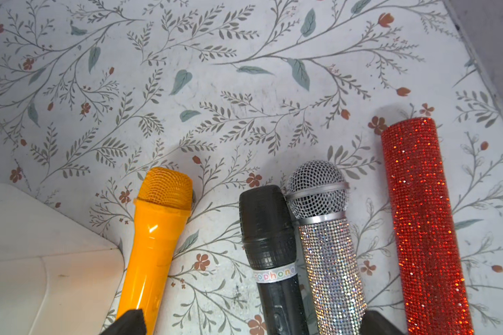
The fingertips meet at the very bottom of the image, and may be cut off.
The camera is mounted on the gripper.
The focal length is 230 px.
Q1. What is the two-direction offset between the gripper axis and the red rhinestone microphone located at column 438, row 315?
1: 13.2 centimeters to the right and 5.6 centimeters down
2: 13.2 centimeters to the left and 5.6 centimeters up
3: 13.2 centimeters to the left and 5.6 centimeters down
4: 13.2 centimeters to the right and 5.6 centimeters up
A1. 1

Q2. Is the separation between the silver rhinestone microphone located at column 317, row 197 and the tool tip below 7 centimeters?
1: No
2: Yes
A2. 1

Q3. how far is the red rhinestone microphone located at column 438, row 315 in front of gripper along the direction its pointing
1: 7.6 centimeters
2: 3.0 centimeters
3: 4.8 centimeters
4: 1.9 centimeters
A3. 3

